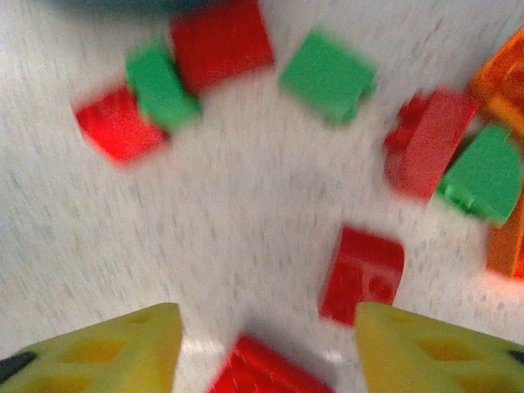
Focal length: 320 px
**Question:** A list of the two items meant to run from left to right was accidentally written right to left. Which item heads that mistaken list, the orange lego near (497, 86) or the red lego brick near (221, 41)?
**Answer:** the orange lego

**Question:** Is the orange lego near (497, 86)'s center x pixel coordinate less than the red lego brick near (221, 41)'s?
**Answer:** no

